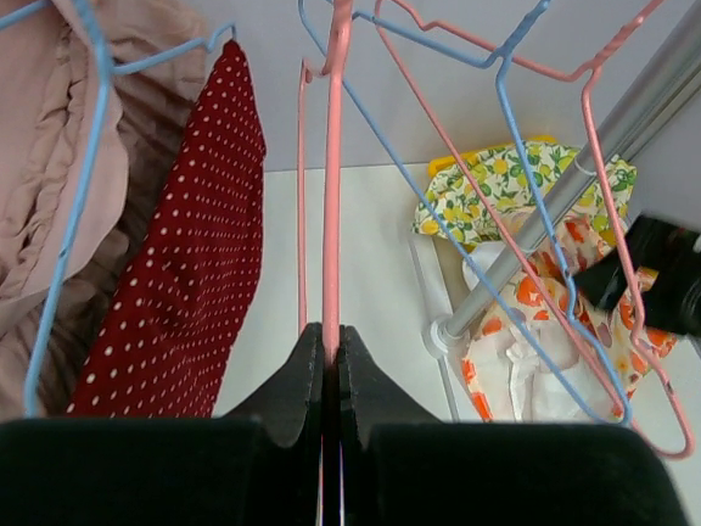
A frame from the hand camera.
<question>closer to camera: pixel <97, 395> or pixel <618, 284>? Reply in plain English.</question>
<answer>In the comparison between pixel <97, 395> and pixel <618, 284>, the closer to the camera is pixel <97, 395>.</answer>
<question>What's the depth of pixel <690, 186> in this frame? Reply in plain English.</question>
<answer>The estimated depth of pixel <690, 186> from the camera is 0.780m.</answer>
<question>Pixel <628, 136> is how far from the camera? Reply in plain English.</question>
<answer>By my estimate, pixel <628, 136> is 0.314m from the camera.</answer>
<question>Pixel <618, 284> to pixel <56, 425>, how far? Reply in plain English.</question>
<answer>Measured point to point, pixel <618, 284> and pixel <56, 425> are 0.501m apart.</answer>
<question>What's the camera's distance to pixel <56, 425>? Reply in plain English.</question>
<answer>Measured from the camera, pixel <56, 425> is 0.033m away.</answer>
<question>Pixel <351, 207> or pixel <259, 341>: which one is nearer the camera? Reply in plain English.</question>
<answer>Between pixel <351, 207> and pixel <259, 341>, the one closer to the camera is pixel <259, 341>.</answer>
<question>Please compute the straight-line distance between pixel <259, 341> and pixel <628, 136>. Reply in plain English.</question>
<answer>A straight line from pixel <259, 341> to pixel <628, 136> would be 0.461m long.</answer>
